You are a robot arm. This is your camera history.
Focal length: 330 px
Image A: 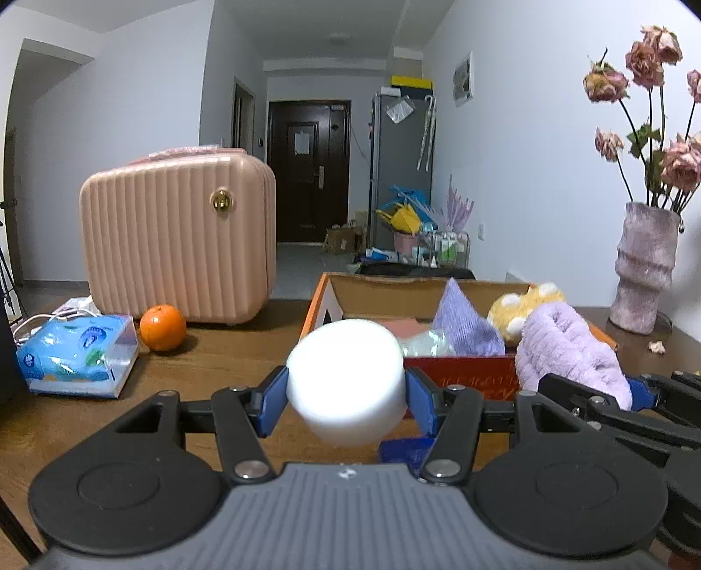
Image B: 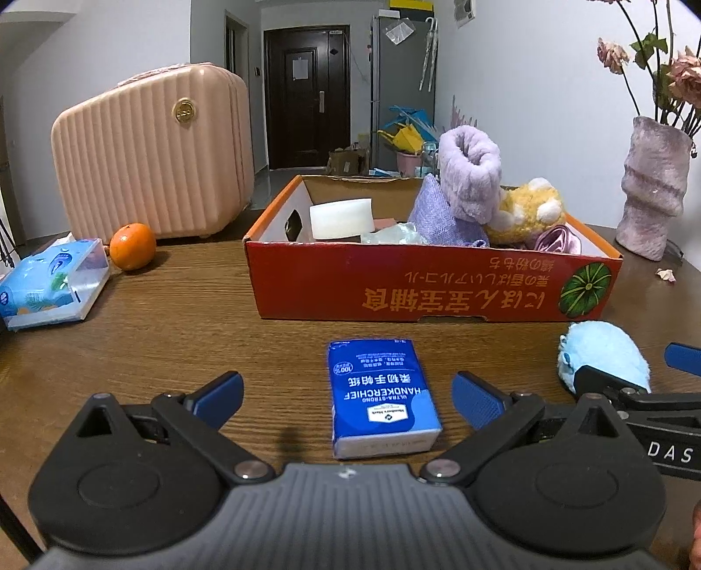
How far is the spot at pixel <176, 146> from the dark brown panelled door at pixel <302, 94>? My estimate is 172.0 in.
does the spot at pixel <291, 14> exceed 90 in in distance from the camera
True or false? True.
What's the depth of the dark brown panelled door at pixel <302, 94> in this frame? I'd say 152.1 in.
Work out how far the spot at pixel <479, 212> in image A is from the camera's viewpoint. Roughly 70.1 in.
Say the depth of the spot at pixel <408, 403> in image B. Roughly 6.4 in from the viewpoint.
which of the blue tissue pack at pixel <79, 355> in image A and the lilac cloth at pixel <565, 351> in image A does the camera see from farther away The blue tissue pack is the farther one.
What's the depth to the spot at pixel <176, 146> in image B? About 13.0 in from the camera.
